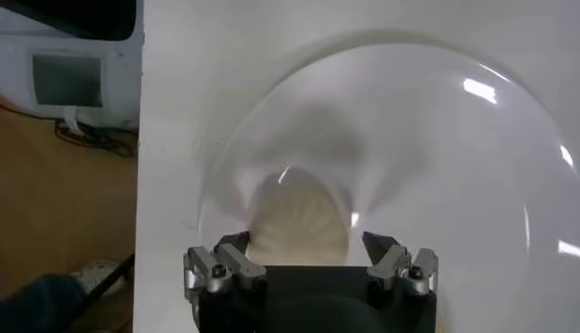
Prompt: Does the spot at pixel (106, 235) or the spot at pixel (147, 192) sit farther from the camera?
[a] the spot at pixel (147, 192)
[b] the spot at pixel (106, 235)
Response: [b]

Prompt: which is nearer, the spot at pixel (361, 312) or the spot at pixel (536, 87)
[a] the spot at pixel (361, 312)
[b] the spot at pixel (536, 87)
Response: [a]

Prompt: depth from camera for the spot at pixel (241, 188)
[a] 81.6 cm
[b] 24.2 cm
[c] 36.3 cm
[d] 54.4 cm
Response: [b]

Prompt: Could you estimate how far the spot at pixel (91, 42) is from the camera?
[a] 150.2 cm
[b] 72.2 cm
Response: [b]

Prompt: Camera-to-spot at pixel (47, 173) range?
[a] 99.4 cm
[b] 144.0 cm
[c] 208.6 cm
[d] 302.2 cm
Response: [a]

